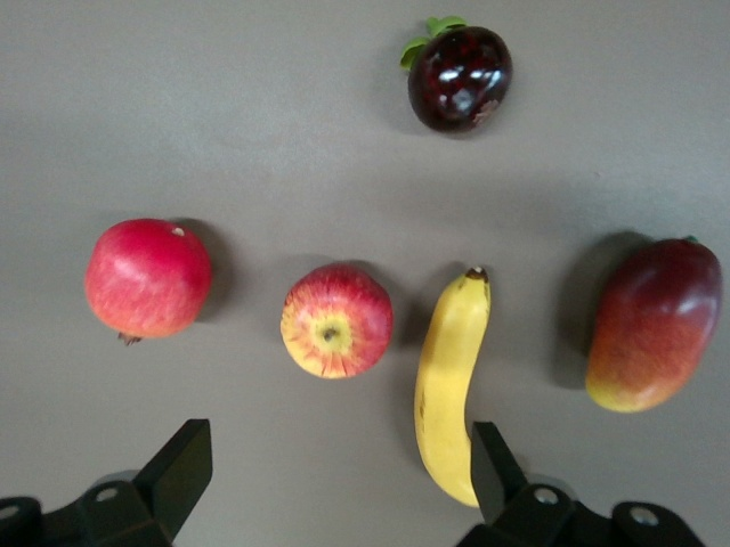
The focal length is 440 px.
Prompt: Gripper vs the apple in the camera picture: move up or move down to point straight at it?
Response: up

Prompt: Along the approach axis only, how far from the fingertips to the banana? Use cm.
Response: 13.7

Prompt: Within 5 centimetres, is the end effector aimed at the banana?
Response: no

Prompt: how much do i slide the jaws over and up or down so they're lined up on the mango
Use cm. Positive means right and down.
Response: [+18.2, -2.6]

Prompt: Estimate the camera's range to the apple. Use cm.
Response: 27.0

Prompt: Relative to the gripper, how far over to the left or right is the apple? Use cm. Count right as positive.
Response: -0.9

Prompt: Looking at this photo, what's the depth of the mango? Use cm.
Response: 26.4

